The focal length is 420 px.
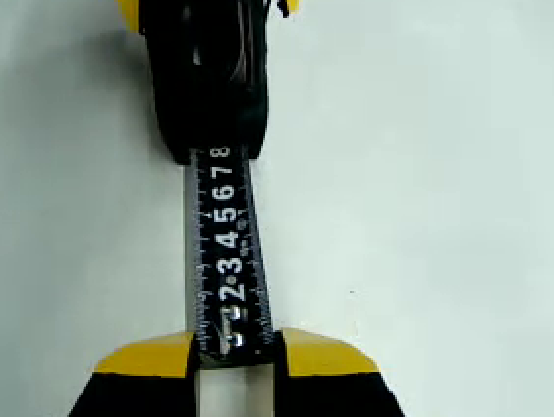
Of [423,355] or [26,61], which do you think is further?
[26,61]

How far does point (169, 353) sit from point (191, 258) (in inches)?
2.34

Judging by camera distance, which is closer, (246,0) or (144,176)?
(246,0)

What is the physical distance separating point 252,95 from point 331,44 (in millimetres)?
99

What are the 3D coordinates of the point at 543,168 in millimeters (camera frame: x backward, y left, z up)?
(-181, -136, 14)

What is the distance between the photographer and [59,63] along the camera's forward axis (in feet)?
0.669

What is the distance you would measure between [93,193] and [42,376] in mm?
77

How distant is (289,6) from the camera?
15.5 centimetres

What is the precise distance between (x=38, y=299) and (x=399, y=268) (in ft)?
0.437

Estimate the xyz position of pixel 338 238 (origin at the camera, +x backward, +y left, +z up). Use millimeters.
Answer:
(-157, -23, -12)

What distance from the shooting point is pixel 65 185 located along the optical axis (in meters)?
0.161

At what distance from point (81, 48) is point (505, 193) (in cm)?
24.0

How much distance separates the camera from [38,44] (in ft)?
0.702

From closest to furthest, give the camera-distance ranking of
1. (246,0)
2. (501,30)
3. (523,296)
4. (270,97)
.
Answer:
(246,0) < (523,296) < (270,97) < (501,30)

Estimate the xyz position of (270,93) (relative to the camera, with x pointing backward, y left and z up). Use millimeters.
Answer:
(-197, 3, 55)

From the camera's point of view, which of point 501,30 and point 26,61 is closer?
point 26,61

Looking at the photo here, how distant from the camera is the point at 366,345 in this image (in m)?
0.135

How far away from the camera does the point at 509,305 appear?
143mm

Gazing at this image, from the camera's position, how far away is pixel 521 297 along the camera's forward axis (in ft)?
0.476

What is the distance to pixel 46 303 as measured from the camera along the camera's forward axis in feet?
0.436

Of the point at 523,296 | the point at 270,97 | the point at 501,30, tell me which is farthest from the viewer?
the point at 501,30

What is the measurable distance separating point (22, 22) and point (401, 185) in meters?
0.261

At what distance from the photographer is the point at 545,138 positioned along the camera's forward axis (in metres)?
0.192
